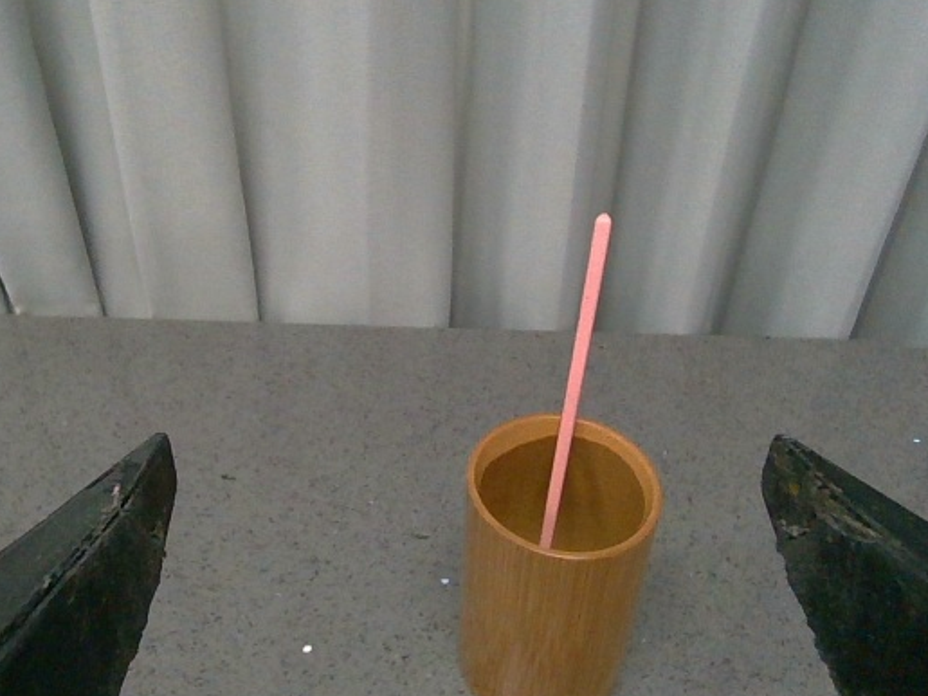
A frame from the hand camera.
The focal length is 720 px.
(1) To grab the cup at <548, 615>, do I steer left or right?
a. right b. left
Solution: a. right
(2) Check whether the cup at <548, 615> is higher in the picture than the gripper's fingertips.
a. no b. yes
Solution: a. no
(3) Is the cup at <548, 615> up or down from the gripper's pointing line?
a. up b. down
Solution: b. down
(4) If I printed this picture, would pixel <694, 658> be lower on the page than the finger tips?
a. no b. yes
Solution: b. yes
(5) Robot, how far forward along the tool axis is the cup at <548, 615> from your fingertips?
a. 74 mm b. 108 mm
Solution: b. 108 mm
